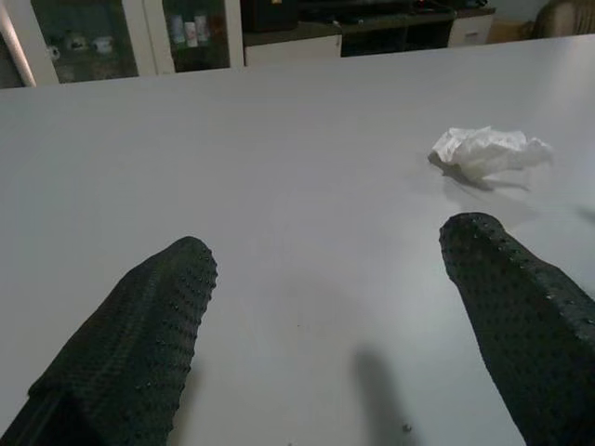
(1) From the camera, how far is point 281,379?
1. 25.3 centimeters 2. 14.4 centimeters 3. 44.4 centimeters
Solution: 2.
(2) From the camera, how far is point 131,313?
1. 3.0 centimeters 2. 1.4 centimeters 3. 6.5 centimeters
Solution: 3.
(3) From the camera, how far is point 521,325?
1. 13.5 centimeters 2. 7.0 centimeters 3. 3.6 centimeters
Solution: 2.
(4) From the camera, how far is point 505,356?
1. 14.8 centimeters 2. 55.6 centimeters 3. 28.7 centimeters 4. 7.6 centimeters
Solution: 4.
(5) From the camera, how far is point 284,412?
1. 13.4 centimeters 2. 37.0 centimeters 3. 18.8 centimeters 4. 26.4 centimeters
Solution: 1.
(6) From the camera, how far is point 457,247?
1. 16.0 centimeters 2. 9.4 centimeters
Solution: 2.
